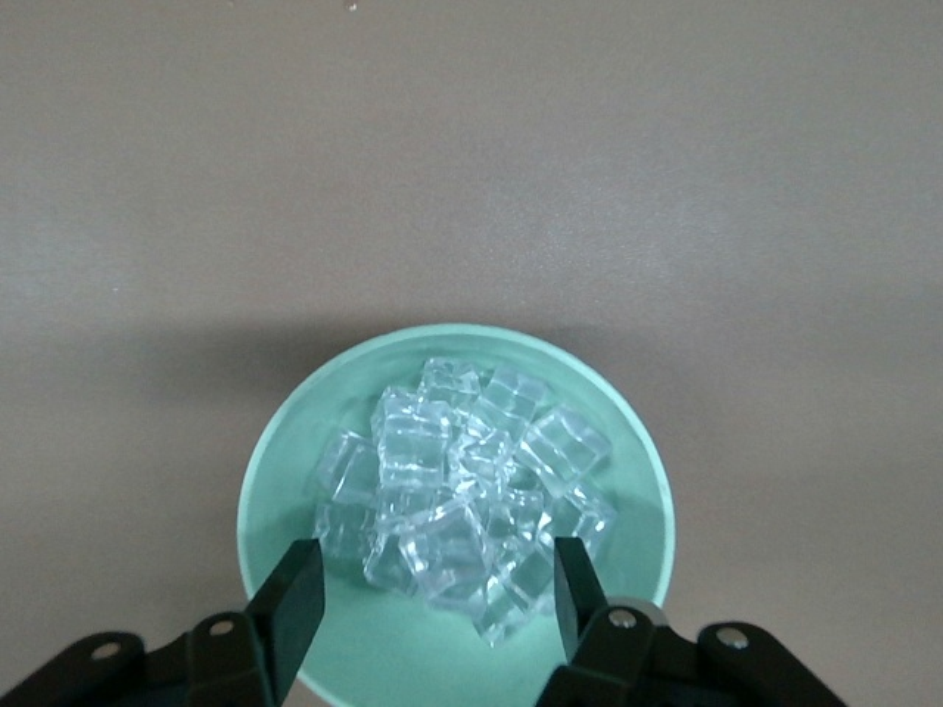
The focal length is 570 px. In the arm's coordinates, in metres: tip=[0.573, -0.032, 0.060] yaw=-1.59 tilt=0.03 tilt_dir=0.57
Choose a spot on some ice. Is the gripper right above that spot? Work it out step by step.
Ice: at (457, 508)
Spot straight below the gripper: (445, 513)
Gap right in the picture ≈ 0.004 m
Gap up in the picture ≈ 0.002 m
Picture right, in the arm's axes = (cos(yaw), sin(yaw)) = (cos(-1.59), sin(-1.59)) = (-0.019, -1.000)
Picture up, in the arm's axes = (-sin(yaw), cos(yaw)) = (1.000, -0.019)
Move = gap right × picture right + gap up × picture up = 0.004 × (-0.019, -1.000) + 0.002 × (1.000, -0.019) = (0.002, -0.004) m
Target = tip + move = (0.573, -0.032) + (0.002, -0.004) = (0.575, -0.036) m
Distance to move = √(0.002² + (-0.004)²) = 0.004 m
Lined up (within 0.02 m)? 0.004 < 0.02, so yes
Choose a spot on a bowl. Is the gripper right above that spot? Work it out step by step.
Bowl: at (295, 442)
Spot straight below the gripper: (445, 513)
Gap right in the picture ≈ -0.050 m
Gap up in the picture ≈ 0.029 m
Picture right, in the arm's axes = (cos(yaw), sin(yaw)) = (cos(-1.59), sin(-1.59)) = (-0.019, -1.000)
Picture up, in the arm's axes = (-sin(yaw), cos(yaw)) = (1.000, -0.019)
Move = gap right × picture right + gap up × picture up = -0.050 × (-0.019, -1.000) + 0.029 × (1.000, -0.019) = (0.030, 0.049) m
Target = tip + move = (0.573, -0.032) + (0.030, 0.049) = (0.603, 0.017) m
Distance to move = √(0.030² + 0.049²) = 0.057 m
Lined up (within 0.02 m)? 0.057 ≥ 0.02, so no
